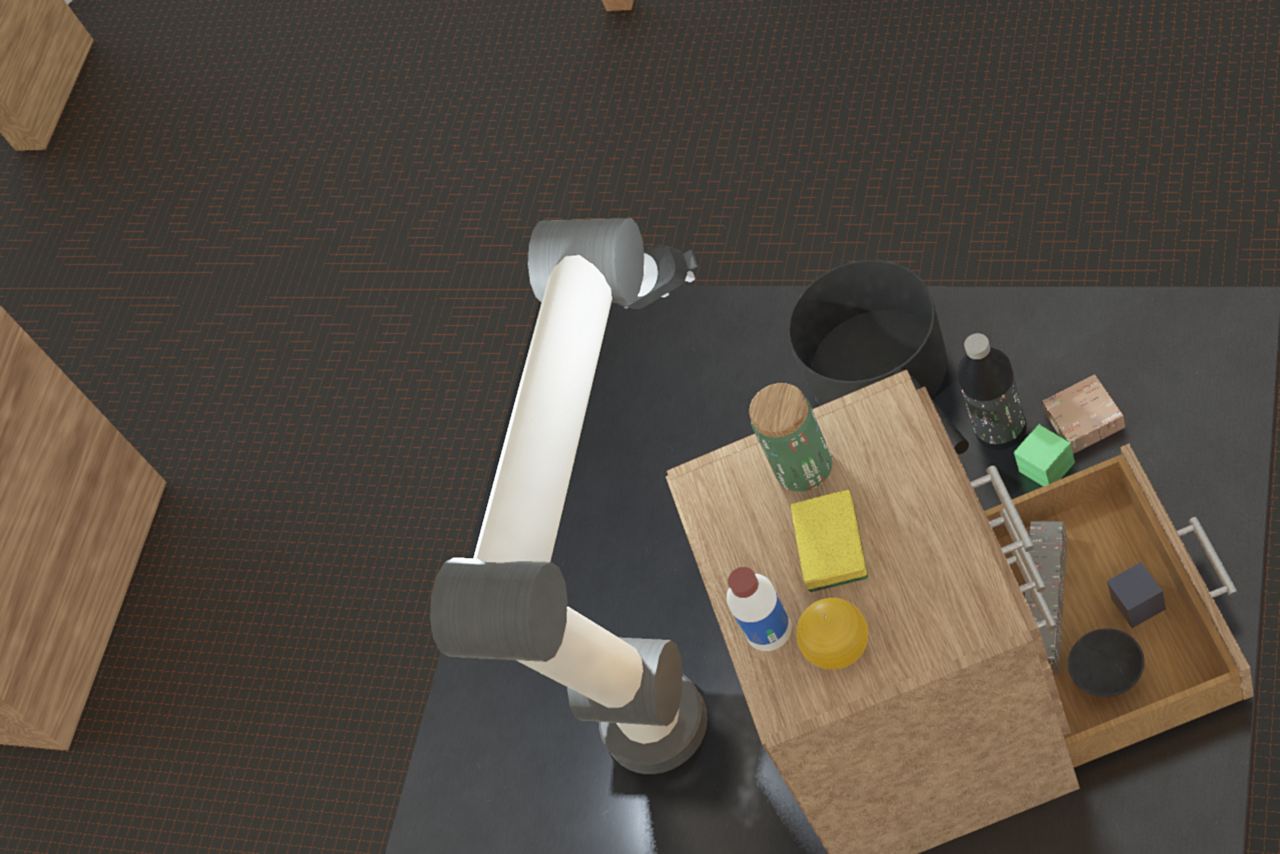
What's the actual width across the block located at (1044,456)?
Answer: ~0.07 m
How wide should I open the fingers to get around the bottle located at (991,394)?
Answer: ~0.07 m
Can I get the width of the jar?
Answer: ~0.07 m
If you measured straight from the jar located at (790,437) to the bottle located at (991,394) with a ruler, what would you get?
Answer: ~0.50 m
